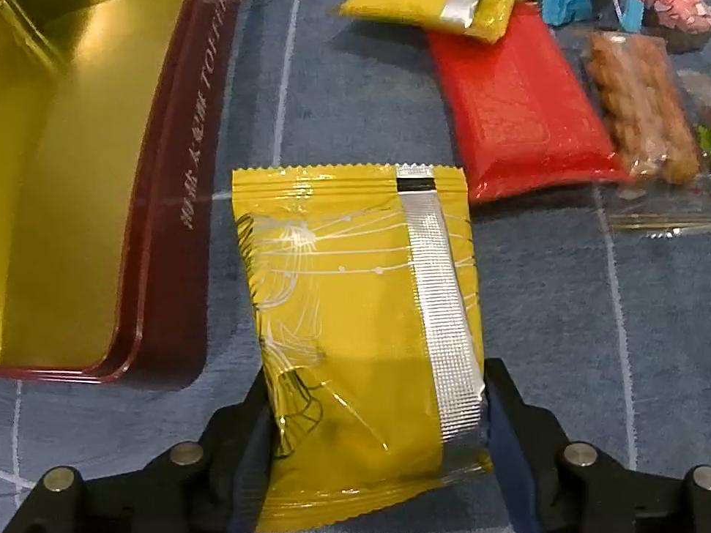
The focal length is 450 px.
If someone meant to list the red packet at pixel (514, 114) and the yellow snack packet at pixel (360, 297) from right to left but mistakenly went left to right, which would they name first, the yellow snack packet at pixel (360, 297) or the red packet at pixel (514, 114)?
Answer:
The yellow snack packet
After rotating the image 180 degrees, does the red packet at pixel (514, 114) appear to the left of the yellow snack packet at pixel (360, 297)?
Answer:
Yes
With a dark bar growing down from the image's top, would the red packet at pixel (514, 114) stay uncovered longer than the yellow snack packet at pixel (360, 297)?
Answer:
No
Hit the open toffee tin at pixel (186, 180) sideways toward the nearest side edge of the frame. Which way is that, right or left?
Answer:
Left
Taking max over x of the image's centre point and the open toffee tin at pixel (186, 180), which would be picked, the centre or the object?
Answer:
The centre
